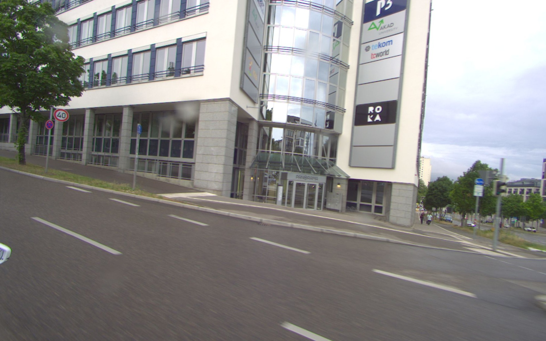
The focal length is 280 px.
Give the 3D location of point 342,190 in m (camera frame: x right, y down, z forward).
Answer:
(5.59, 0.99, 23.09)

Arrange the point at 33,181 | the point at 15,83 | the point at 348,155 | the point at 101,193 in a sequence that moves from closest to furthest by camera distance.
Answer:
the point at 101,193 < the point at 33,181 < the point at 15,83 < the point at 348,155

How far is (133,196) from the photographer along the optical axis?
1089cm

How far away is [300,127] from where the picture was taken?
22.3 metres

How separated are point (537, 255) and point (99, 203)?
1992 cm

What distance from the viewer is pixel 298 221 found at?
10.8 meters

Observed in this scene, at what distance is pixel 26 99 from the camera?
49.8 ft

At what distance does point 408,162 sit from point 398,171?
2.82 ft

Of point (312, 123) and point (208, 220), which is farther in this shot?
point (312, 123)

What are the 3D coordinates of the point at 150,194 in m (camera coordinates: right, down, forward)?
(-5.26, 0.66, 11.93)

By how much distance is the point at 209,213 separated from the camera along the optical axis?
10.0m

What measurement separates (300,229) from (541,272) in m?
7.24

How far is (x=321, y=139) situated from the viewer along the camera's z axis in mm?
25615

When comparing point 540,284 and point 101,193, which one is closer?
point 540,284

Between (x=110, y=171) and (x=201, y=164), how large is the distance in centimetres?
865

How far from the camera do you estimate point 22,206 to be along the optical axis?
6.89 m

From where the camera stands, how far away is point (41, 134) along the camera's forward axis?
33144 mm

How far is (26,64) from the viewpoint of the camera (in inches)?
554

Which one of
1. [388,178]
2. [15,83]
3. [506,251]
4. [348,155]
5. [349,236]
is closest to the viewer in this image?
[349,236]

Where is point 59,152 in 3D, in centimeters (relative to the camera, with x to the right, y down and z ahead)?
(-1907, -220, 2487)

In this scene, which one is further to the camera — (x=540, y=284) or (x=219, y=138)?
(x=219, y=138)

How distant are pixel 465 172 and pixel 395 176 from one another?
1211 inches

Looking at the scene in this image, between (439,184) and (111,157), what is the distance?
6330cm
